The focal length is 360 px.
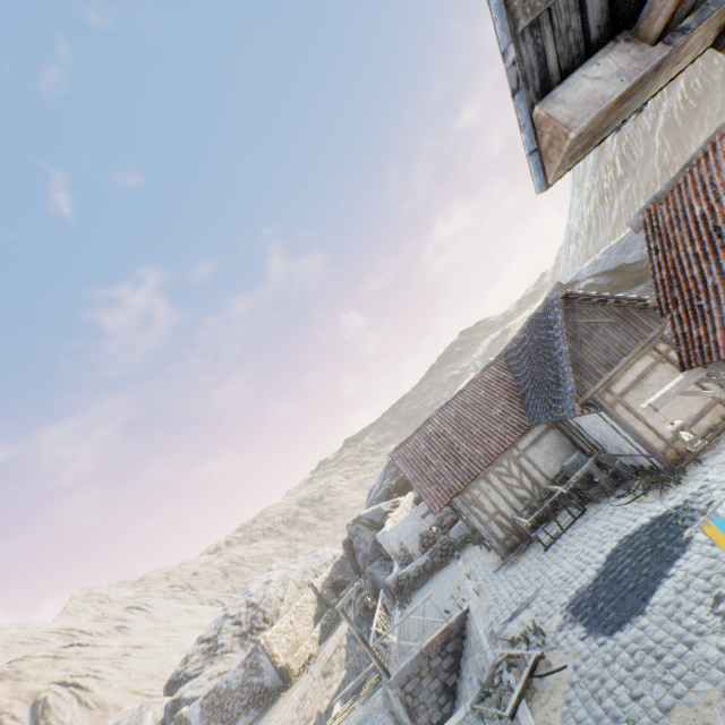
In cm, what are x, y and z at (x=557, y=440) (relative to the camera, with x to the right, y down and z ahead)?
(794, 315, 1473)

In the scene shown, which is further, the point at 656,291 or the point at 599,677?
the point at 656,291

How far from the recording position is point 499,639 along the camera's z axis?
400 inches

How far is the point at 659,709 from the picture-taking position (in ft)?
18.3

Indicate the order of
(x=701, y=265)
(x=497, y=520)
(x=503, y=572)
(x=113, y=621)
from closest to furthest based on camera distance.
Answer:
(x=701, y=265), (x=503, y=572), (x=497, y=520), (x=113, y=621)

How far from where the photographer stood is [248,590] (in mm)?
36656

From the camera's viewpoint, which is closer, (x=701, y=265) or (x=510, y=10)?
(x=510, y=10)

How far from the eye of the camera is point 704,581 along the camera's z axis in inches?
269

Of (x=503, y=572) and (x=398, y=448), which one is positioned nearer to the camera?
(x=503, y=572)

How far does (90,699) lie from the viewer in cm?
4353

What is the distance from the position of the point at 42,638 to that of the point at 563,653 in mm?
94197

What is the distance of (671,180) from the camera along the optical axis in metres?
7.36

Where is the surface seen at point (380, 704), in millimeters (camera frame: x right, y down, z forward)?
(632, 12285, 13039)

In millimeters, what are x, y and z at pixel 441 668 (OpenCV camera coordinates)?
(2823, 10989, 13000)

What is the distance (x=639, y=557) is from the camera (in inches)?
340

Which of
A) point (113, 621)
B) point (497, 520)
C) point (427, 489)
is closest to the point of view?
point (497, 520)

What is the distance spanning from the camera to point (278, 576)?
36562 millimetres

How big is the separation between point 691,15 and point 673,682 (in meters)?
8.54

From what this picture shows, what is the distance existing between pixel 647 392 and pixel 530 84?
12.2 meters

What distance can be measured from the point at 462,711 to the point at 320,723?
630 inches

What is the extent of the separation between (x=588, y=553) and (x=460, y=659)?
6.51 m

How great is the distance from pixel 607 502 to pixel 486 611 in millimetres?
5328

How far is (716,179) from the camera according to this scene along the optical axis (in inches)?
248
